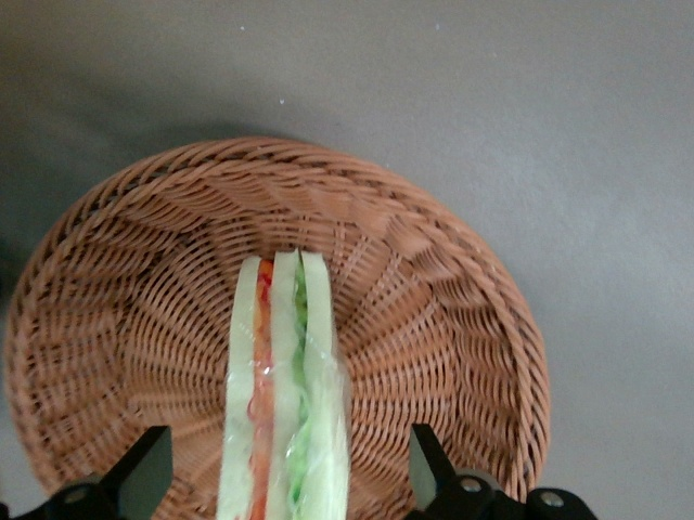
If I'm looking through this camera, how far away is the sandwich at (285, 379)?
Around 17.7 cm
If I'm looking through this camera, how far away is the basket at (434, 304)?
Around 23.5 cm
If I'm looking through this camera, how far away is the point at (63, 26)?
Around 22.6 cm
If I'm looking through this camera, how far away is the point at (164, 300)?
Around 24.6 cm
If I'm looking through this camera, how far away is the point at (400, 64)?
Around 22.2 cm
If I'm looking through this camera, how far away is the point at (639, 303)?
Around 24.6 cm
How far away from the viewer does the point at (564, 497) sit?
Around 9.8 cm
